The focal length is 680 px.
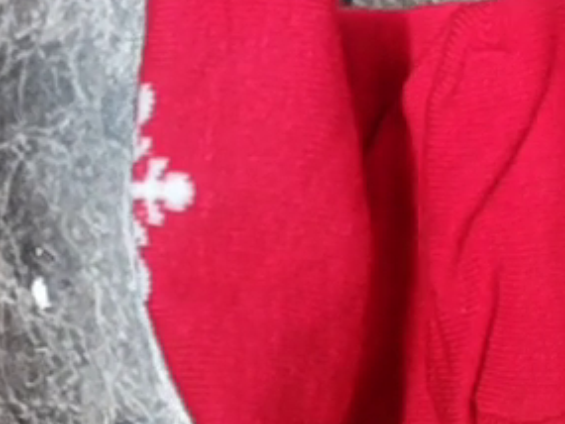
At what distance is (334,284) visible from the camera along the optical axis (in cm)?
7.5

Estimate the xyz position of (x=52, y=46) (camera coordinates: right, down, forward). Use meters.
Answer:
(-0.038, -0.028, 0.106)

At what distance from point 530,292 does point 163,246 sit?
0.043 metres

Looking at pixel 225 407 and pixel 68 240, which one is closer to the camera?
pixel 225 407

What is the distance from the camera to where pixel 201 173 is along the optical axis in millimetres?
75

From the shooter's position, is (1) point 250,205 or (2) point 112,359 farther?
(2) point 112,359

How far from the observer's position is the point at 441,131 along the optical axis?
0.081m

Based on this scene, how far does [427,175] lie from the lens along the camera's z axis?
8.2cm

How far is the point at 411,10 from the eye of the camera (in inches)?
3.55

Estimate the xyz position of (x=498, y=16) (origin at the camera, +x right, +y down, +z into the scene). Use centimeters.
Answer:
(2.7, -2.5, 8.0)

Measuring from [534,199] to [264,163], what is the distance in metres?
0.032

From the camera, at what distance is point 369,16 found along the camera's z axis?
3.51 inches

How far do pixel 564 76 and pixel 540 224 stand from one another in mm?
18

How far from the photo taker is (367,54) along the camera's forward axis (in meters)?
0.087

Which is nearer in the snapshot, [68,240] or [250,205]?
[250,205]

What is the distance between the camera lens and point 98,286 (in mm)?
106

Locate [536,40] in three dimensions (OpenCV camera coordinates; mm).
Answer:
(31, -21, 78)

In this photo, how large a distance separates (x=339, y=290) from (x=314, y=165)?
0.014 m

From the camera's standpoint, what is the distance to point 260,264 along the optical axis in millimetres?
74

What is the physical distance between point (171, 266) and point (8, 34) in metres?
0.060

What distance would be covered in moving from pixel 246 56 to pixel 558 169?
0.127 ft
